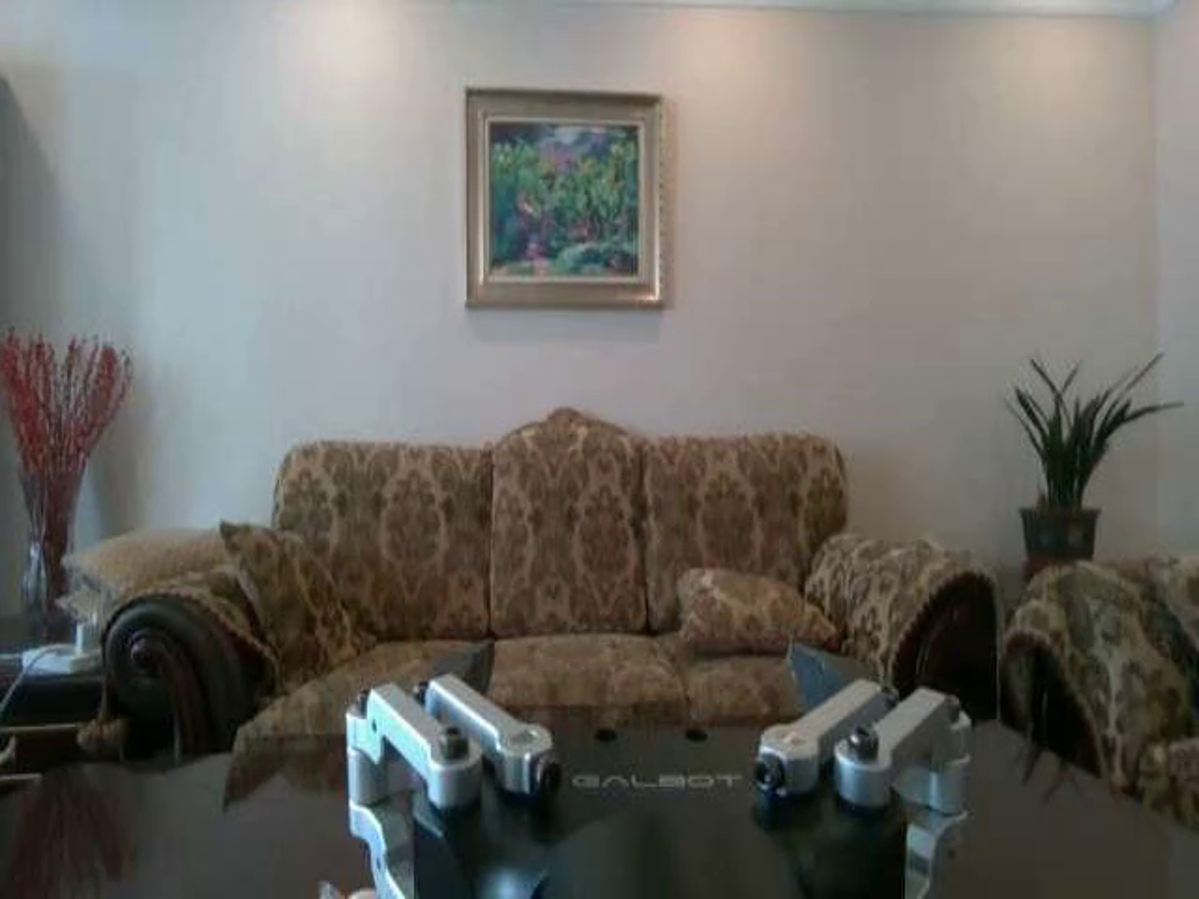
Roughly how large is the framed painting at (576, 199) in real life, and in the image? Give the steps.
Real size ~ 77.7 cm
Endpoints: (467, 199), (660, 199)
Apparent size = 660 - 467 = 193 px
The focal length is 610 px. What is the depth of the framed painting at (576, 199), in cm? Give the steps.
Distance = focal length * real size / apparent size = 610 * 77.7 / 193 = 245.6 cm
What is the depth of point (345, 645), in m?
1.79
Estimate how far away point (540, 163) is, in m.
2.45
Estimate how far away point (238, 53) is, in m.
2.38
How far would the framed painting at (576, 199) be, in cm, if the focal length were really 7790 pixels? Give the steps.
Distance = focal length * real size / apparent size = 7790 * 77.7 / 193 = 3136.2 cm
